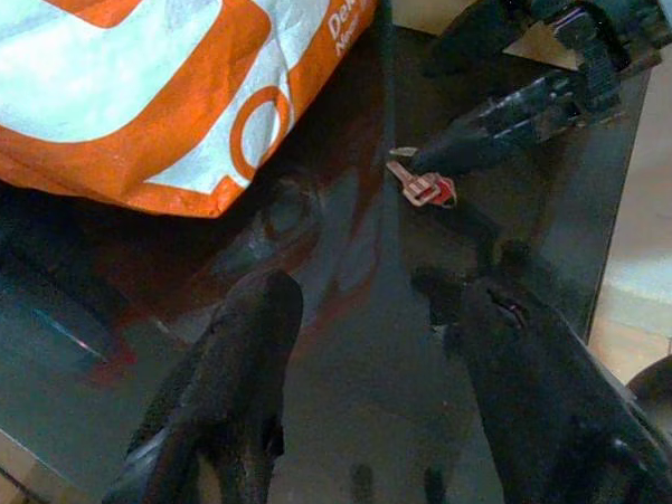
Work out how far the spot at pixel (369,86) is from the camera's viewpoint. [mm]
Somewhere near 355 mm.
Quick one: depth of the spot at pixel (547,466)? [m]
Roughly 0.064 m from the viewpoint.
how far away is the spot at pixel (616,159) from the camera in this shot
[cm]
Roughly 28.8 cm.
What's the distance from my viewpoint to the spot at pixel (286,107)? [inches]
It's 11.8 in away.
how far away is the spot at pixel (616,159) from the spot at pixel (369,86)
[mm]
My estimate is 182 mm.
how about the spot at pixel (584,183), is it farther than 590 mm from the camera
No.
